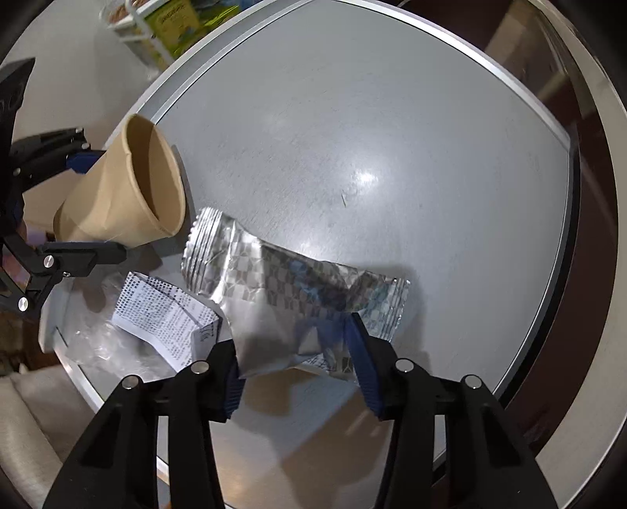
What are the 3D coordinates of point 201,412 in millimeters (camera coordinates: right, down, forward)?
(-29, 42, 56)

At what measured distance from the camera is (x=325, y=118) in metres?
0.135

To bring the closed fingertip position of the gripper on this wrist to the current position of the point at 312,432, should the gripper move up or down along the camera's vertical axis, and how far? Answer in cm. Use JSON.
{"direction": "down", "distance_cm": 6.9}

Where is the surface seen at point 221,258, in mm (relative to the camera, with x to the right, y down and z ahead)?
(-30, -2, 87)

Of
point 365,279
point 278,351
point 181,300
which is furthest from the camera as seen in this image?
point 181,300

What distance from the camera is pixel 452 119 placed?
12.6 cm

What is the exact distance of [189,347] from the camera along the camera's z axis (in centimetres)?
12.7

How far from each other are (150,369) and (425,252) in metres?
0.198

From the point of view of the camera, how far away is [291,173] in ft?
0.443

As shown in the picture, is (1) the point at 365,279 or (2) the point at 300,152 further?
(2) the point at 300,152

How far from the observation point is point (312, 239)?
13.2 centimetres

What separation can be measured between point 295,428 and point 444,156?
0.650 feet

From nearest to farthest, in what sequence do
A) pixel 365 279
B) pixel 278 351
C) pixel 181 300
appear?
pixel 278 351 < pixel 365 279 < pixel 181 300

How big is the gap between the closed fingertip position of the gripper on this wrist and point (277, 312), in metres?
0.044

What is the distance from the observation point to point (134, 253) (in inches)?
5.64

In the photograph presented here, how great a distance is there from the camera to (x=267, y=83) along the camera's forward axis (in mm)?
140

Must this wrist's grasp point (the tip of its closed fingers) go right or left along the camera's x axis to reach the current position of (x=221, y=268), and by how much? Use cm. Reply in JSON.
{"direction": "left", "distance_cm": 3.1}

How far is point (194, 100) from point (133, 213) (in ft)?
0.395

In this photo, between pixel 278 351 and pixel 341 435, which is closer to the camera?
pixel 278 351

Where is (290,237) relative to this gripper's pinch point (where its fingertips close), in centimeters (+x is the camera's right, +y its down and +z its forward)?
(-0.7, -5.2, 0.4)

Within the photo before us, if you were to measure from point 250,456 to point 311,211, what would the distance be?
17.1 cm

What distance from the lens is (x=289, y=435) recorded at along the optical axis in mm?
127

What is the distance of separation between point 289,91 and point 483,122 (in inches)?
5.93

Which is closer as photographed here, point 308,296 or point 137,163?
point 308,296

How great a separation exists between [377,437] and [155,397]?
134 mm

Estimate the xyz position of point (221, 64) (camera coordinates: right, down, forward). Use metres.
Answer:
(-0.069, -0.173, 0.146)

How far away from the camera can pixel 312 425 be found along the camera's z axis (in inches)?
4.97
